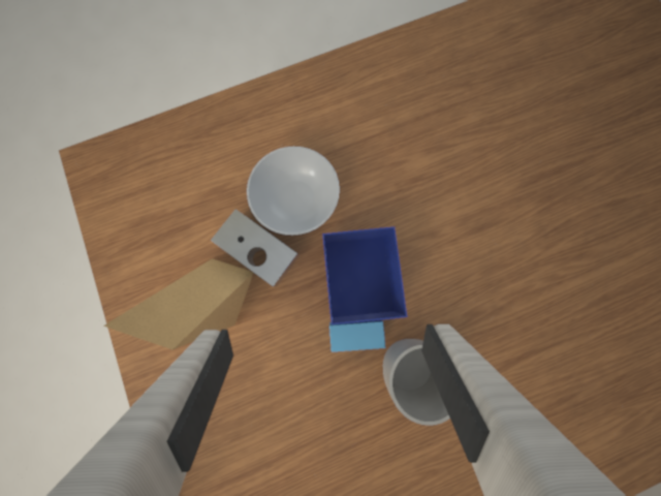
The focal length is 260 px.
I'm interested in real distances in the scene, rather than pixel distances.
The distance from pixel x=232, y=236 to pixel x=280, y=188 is 129 mm.
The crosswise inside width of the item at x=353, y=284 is 111 mm.
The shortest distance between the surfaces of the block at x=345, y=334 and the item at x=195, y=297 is 162 mm.
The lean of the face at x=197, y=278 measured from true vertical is 28 degrees.
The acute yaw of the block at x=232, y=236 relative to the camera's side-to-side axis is 36 degrees.
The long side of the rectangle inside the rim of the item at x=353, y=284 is 137 mm.
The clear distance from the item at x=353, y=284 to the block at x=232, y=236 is 47 mm.
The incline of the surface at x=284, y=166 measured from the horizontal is 47 degrees.
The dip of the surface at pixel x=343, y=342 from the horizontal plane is 0 degrees.
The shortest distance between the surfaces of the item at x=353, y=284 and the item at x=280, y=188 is 20 mm.
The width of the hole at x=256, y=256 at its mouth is 35 mm.
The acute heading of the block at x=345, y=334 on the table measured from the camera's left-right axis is 4 degrees.
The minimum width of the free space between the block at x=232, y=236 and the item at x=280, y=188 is 10 mm.
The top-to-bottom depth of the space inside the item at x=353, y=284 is 78 mm.
